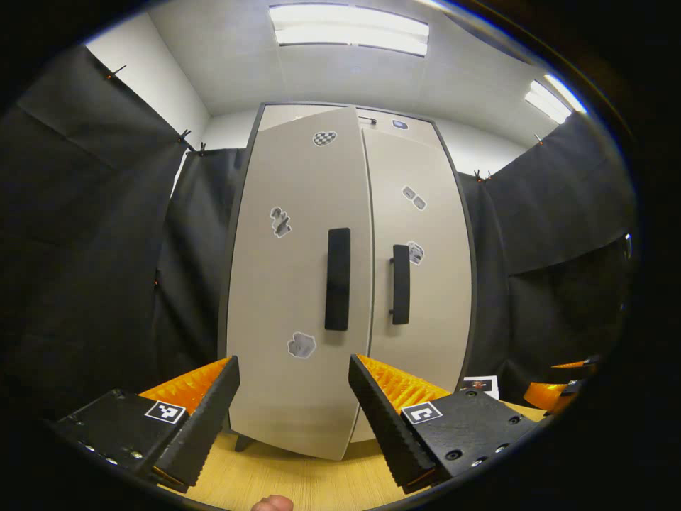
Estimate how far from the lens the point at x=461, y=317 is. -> 15.4 inches
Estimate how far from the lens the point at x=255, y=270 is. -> 14.3 inches
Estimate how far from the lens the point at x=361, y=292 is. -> 12.9 inches
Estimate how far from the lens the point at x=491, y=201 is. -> 45.6 inches
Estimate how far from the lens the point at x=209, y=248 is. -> 31.4 inches
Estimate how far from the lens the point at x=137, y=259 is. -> 22.2 inches
